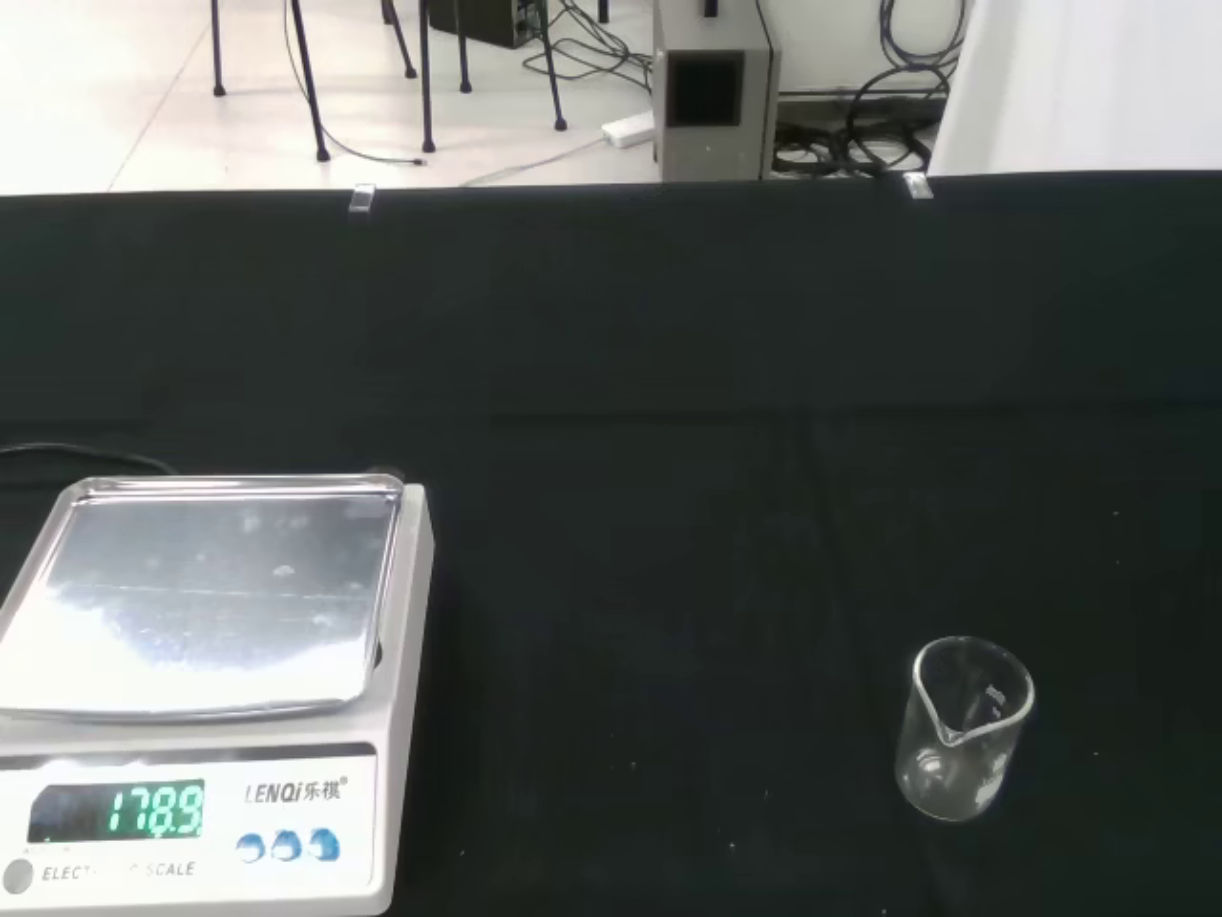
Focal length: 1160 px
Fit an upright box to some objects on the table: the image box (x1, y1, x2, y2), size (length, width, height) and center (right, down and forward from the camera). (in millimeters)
- clear glass beaker: [895, 636, 1035, 821]; [53, 52, 78]; [163, 131, 551] mm

